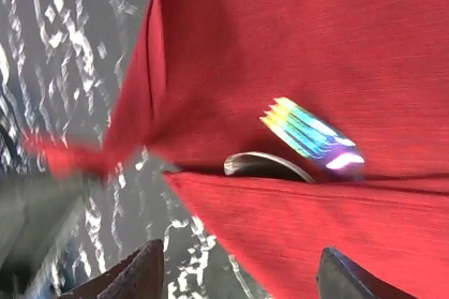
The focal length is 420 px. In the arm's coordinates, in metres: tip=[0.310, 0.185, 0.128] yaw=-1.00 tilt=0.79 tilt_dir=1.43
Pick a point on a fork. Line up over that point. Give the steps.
Fork: pixel (309, 136)
Spot straight below the gripper: (360, 173)
Gap right in the picture ≈ -0.032 m
Gap up in the picture ≈ 0.017 m
Picture right, in the arm's axes = (cos(yaw), sin(yaw)) = (cos(-1.00), sin(-1.00)) = (0.540, -0.841)
Picture up, in the arm's axes = (-sin(yaw), cos(yaw)) = (0.841, 0.540)
Move = gap right × picture right + gap up × picture up = -0.032 × (0.540, -0.841) + 0.017 × (0.841, 0.540) = (-0.003, 0.036) m
New position = tip + move = (0.310, 0.185) + (-0.003, 0.036) = (0.307, 0.221) m
Length of the move = √((-0.003)² + 0.036²) = 0.036 m
Lined up before moving (within 0.02 m)? 0.036 ≥ 0.02, so no
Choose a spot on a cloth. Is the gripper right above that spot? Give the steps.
Cloth: pixel (433, 50)
Spot straight below the gripper: (360, 173)
Gap right in the picture ≈ 0.028 m
Gap up in the picture ≈ 0.065 m
Picture right, in the arm's axes = (cos(yaw), sin(yaw)) = (cos(-1.00), sin(-1.00)) = (0.540, -0.841)
Picture up, in the arm's axes = (-sin(yaw), cos(yaw)) = (0.841, 0.540)
Move = gap right × picture right + gap up × picture up = 0.028 × (0.540, -0.841) + 0.065 × (0.841, 0.540) = (0.070, 0.012) m
New position = tip + move = (0.310, 0.185) + (0.070, 0.012) = (0.380, 0.197) m
Length of the move = √(0.070² + 0.012²) = 0.071 m
Lined up (within 0.02 m)? 0.071 ≥ 0.02, so no
